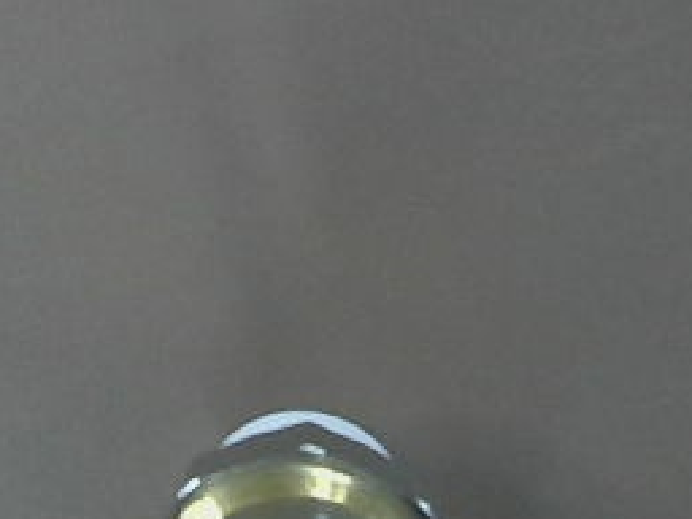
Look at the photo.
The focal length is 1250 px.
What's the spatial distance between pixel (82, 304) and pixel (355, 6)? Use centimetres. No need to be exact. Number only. 6
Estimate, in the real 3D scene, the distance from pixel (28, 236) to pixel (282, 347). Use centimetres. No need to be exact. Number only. 4
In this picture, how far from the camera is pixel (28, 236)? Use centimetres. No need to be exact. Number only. 20
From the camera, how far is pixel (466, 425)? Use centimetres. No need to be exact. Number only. 20
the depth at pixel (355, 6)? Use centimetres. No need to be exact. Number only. 19
